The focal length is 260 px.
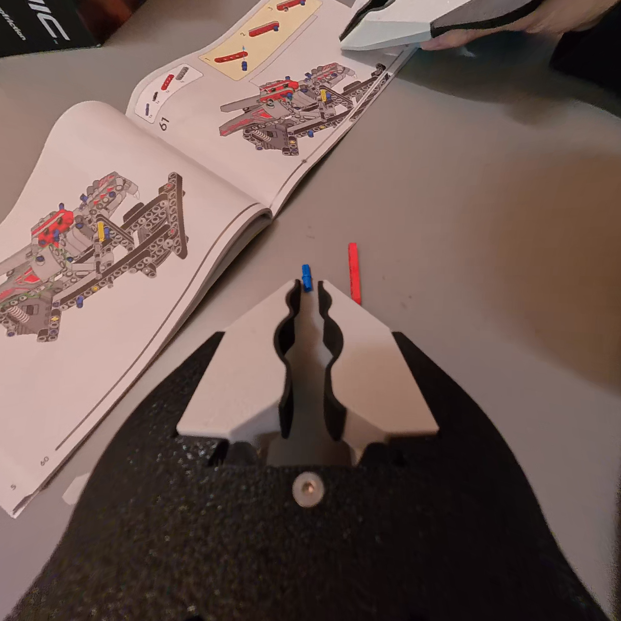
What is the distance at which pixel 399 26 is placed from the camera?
0.167 meters

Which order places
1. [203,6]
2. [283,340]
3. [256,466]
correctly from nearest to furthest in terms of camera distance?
1. [256,466]
2. [283,340]
3. [203,6]

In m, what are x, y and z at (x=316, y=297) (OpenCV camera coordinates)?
(0.003, -0.008, 0.154)

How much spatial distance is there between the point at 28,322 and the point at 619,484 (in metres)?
0.323

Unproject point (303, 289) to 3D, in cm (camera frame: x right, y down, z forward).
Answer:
(-0.4, -1.2, 15.4)

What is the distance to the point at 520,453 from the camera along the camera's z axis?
13.6 cm

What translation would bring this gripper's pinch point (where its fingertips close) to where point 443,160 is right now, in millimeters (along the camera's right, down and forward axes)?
(92, -89, 27)

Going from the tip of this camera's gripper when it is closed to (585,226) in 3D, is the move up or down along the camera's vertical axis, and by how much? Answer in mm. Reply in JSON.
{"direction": "up", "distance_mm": 41}

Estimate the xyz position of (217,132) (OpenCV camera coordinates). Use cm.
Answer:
(-6.0, -11.6, 16.9)

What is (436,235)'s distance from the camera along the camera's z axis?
6.53 inches

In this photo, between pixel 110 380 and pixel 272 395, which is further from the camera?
pixel 110 380

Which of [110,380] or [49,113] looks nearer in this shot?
[110,380]

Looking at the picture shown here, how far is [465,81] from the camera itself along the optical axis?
0.650 ft

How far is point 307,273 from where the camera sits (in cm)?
15.2

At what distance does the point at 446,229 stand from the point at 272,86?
161 mm

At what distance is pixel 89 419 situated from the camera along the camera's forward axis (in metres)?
0.132

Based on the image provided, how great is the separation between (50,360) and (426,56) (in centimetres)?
32.7

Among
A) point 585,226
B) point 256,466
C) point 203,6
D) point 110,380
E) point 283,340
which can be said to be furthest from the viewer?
point 203,6

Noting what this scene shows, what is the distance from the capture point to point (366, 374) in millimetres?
80

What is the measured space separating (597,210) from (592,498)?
17.4 cm

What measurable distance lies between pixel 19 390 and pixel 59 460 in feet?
0.141

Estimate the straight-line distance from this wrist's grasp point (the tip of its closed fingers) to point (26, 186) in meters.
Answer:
0.178

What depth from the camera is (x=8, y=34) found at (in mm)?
178

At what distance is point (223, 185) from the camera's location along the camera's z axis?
150mm

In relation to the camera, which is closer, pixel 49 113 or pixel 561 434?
pixel 561 434

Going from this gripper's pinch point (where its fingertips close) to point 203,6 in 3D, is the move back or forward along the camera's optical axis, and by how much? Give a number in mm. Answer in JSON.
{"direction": "forward", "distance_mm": 55}

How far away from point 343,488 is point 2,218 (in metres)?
0.239
